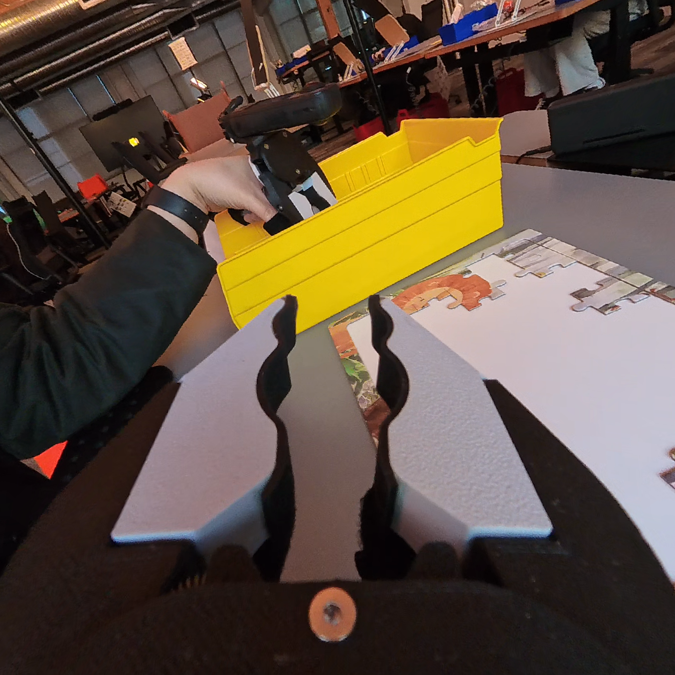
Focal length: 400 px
Question: Length of the straight line joining the spot at (6,276) and the spot at (359,457)?
A. 4847 mm
B. 3423 mm
Answer: B

Question: distance camera the spot at (139,308)
A. 383 mm
B. 214 mm
C. 120 mm
Answer: A

Question: Give the range difference of the spot at (6,276) relative to the spot at (211,389).
A. 4102 mm
B. 1134 mm
C. 1741 mm
D. 2672 mm
Answer: D

Question: Camera distance of the spot at (359,457)?
A. 377 mm
B. 250 mm
Answer: B

Question: Please report the distance between the lens and the spot at (143,214).
A. 205 mm
B. 394 mm
Answer: B

Question: Let me know the depth of the spot at (121,455).
A. 138 mm
B. 77 mm
C. 451 mm
D. 250 mm
Answer: B

Question: How much distance separates the camera from the spot at (494,362)?
A. 269 mm
B. 958 mm
C. 1809 mm
D. 507 mm
Answer: A

Question: How far from the spot at (211,389) is the spot at (494,362)?
A. 221 mm
B. 347 mm
Answer: A

